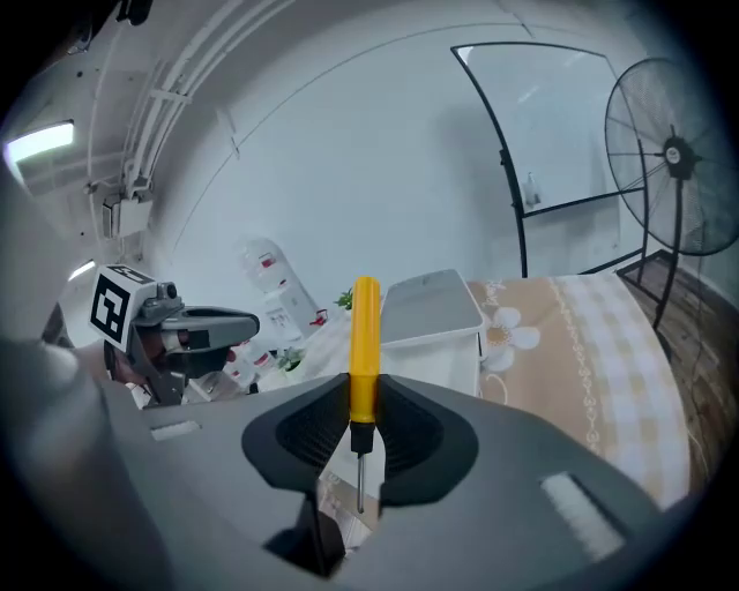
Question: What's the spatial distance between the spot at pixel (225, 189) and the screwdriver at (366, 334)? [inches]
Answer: 73.8

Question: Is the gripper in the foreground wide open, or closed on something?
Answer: Closed on something

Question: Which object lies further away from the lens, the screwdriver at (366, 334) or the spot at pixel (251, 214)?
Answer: spot at pixel (251, 214)

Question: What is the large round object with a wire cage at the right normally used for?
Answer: Blowing air to cool a room

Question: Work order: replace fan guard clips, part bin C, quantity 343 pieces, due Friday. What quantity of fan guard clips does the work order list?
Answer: 343 pieces

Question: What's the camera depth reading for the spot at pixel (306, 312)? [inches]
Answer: 56.0

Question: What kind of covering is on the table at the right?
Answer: A tablecloth with flowers and checks

